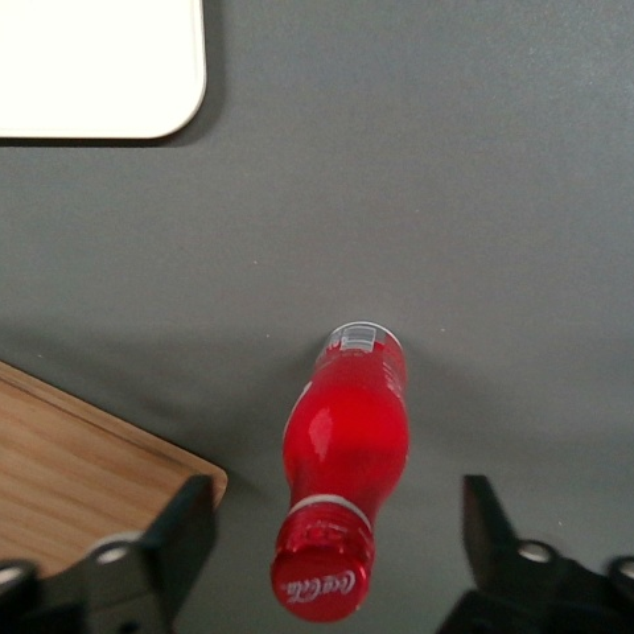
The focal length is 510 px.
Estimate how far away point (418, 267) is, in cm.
30.3
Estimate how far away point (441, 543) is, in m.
0.346
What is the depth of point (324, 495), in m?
0.152
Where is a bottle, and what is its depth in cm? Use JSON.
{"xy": [342, 451], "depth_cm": 17.3}
